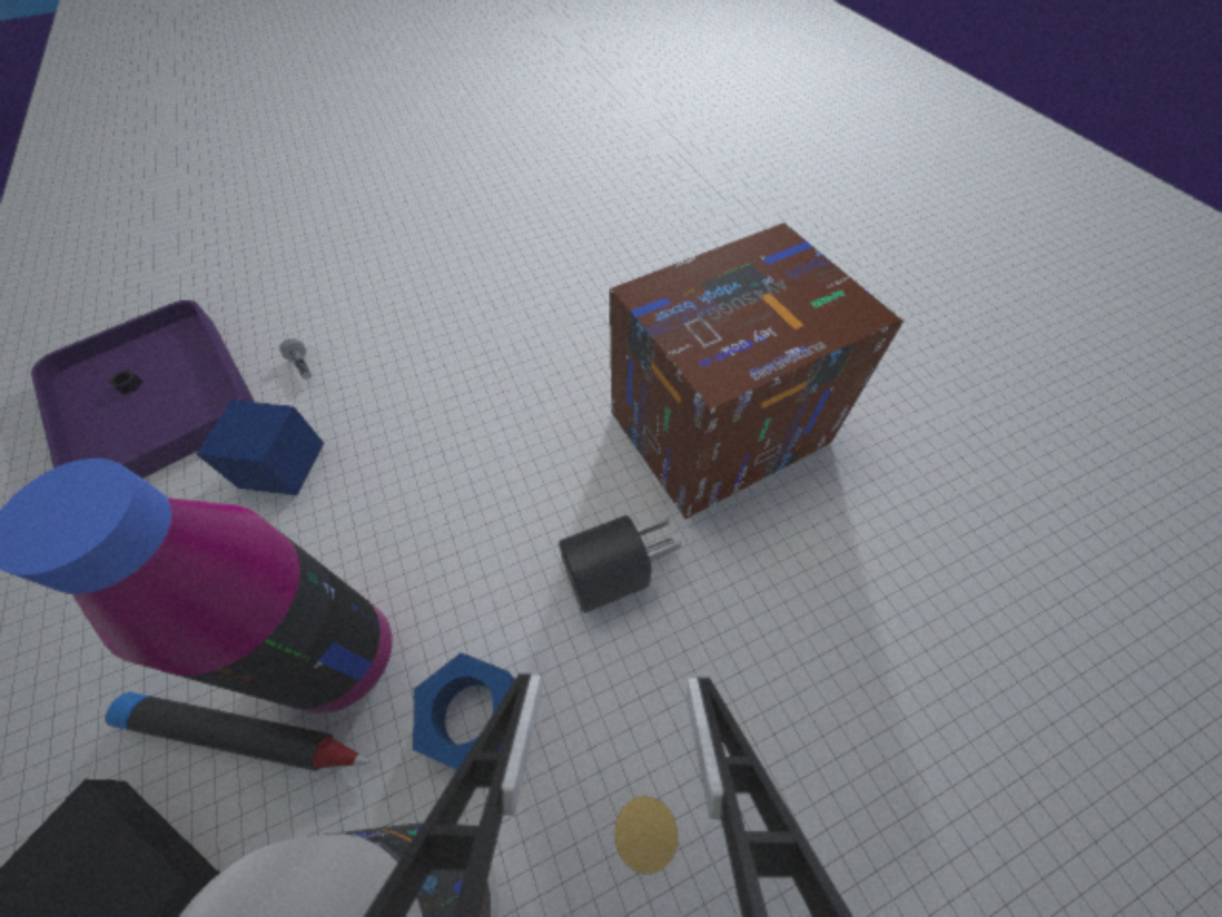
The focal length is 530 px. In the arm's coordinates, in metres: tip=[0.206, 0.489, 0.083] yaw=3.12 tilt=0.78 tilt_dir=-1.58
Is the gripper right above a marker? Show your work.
Marker: at (230, 732)
Where the gripper would land if it went straight down: (616, 731)
Error right in the picture ≈ -0.156 m
Error up in the picture ≈ -0.004 m
Picture right, in the arm's axes = (cos(yaw), sin(yaw)) = (cos(3.12), sin(3.12)) = (-1.000, 0.022)
Picture up, in the arm's axes = (-sin(yaw), cos(yaw)) = (-0.022, -1.000)
Move = error right × picture right + error up × picture up = -0.156 × (-1.000, 0.022) + (-0.004) × (-0.022, -1.000) = (0.156, 0.001) m
Goal = tip + move = (0.206, 0.489) + (0.156, 0.001) = (0.362, 0.490) m
Length of the move = √(0.156² + 0.001²) = 0.156 m
Lined up (within 0.02 m)? 0.156 ≥ 0.02, so no
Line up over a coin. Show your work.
Coin: at (646, 835)
Where the gripper would land if it went straight down: (616, 731)
Error right in the picture ≈ 0.012 m
Error up in the picture ≈ -0.036 m
Picture right, in the arm's axes = (cos(yaw), sin(yaw)) = (cos(3.12), sin(3.12)) = (-1.000, 0.022)
Picture up, in the arm's axes = (-sin(yaw), cos(yaw)) = (-0.022, -1.000)
Move = error right × picture right + error up × picture up = 0.012 × (-1.000, 0.022) + (-0.036) × (-0.022, -1.000) = (-0.011, 0.036) m
Goal = tip + move = (0.206, 0.489) + (-0.011, 0.036) = (0.195, 0.525) m
Length of the move = √((-0.011)² + 0.036²) = 0.038 m
Lined up to begin with (within 0.02 m)? 0.038 ≥ 0.02, so no
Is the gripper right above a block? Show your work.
Block: at (262, 447)
Where the gripper would land if it went straight down: (616, 731)
Error right in the picture ≈ -0.177 m
Error up in the picture ≈ 0.119 m
Picture right, in the arm's axes = (cos(yaw), sin(yaw)) = (cos(3.12), sin(3.12)) = (-1.000, 0.022)
Picture up, in the arm's axes = (-sin(yaw), cos(yaw)) = (-0.022, -1.000)
Move = error right × picture right + error up × picture up = -0.177 × (-1.000, 0.022) + 0.119 × (-0.022, -1.000) = (0.174, -0.123) m
Goal = tip + move = (0.206, 0.489) + (0.174, -0.123) = (0.380, 0.366) m
Length of the move = √(0.174² + (-0.123)²) = 0.213 m
Lined up (within 0.02 m)? 0.213 ≥ 0.02, so no
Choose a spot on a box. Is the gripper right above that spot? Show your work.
Box: at (739, 362)
Where the gripper would land if it went straight down: (616, 731)
Error right in the picture ≈ 0.047 m
Error up in the picture ≈ 0.124 m
Picture right, in the arm's axes = (cos(yaw), sin(yaw)) = (cos(3.12), sin(3.12)) = (-1.000, 0.022)
Picture up, in the arm's axes = (-sin(yaw), cos(yaw)) = (-0.022, -1.000)
Move = error right × picture right + error up × picture up = 0.047 × (-1.000, 0.022) + 0.124 × (-0.022, -1.000) = (-0.050, -0.123) m
Goal = tip + move = (0.206, 0.489) + (-0.050, -0.123) = (0.156, 0.366) m
Length of the move = √((-0.050)² + (-0.123)²) = 0.133 m
Lined up (within 0.02 m)? 0.133 ≥ 0.02, so no
